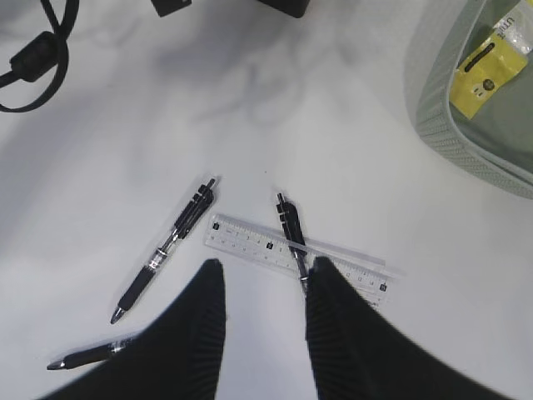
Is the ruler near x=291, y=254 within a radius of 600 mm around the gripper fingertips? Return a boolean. true
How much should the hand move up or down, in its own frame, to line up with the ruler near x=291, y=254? down 130 mm
